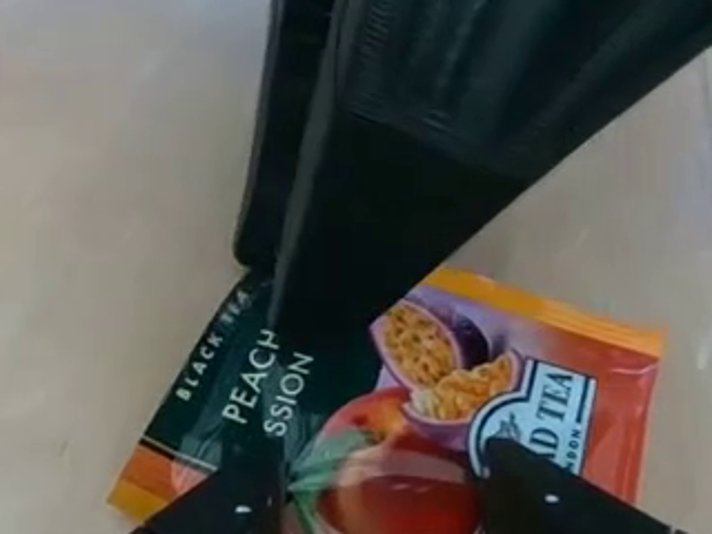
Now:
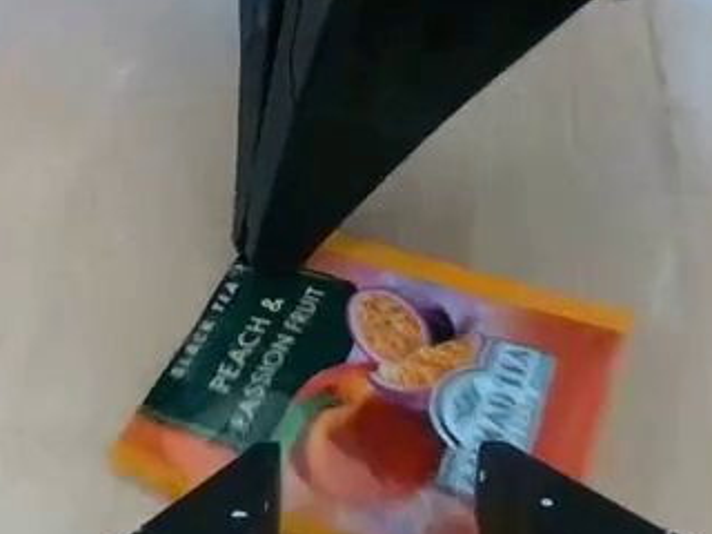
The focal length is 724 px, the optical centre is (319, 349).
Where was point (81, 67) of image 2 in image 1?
[109, 57]
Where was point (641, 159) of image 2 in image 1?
[695, 210]
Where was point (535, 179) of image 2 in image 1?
[581, 219]
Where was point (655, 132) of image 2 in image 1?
[709, 184]
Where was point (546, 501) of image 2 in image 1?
on the gripper
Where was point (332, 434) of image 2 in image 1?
moved
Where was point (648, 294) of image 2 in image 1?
[699, 352]
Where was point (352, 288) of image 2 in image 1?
moved
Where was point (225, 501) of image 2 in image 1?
on the gripper
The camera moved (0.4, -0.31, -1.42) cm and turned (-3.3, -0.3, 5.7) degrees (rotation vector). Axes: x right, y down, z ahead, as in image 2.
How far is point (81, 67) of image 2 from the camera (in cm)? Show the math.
Same point in image 1: (109, 57)
Lens distortion: small
With the camera's turn undone = (109, 57) rotated by (3.3, 0.3, -5.7) degrees = (77, 31)
Shift in y = 31 - 67 = -36 px
Pixels from centre = 31 - 349 = -318 px
Depth = (focal length * move down - pixels from centre * move ahead) / shift = (724 * (-0.31) - (-318) * (-1.42)) / (-36) = (-224.44 - 451.56) / (-36) = -676 / (-36) = 18.8 cm
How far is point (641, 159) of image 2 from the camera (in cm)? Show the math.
Same point in image 1: (695, 210)
Lens distortion: small
With the camera's turn undone = (695, 210) rotated by (3.3, 0.3, -5.7) degrees = (687, 128)
Shift in x = 687 - 641 = 46 px
Pixels from centre = 687 - 319 = 368 px
Depth = (focal length * move right - pixels from centre * move ahead) / shift = (724 * 0.4 - 368 * (-1.42)) / 46 = (289.6 - (-522.56)) / 46 = 812.16 / 46 = 17.7 cm
